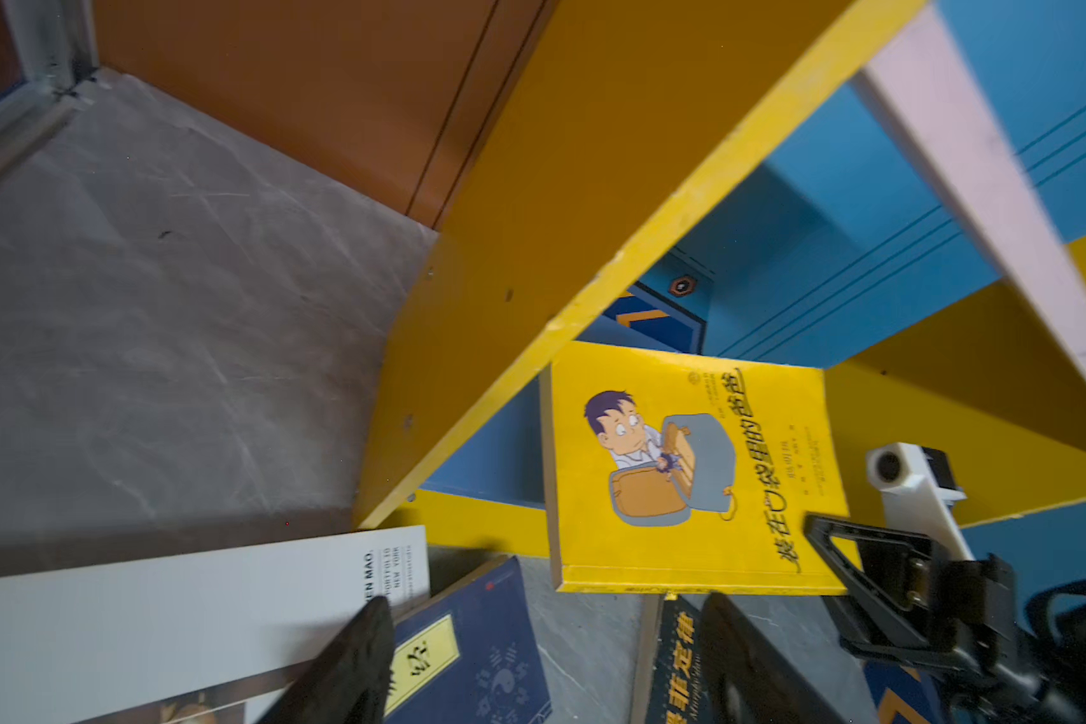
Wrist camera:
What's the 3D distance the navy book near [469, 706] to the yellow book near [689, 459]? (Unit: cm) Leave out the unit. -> 23.8
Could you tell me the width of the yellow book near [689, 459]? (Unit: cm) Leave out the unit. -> 15.5
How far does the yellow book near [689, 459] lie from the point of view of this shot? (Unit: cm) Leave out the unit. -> 28.5
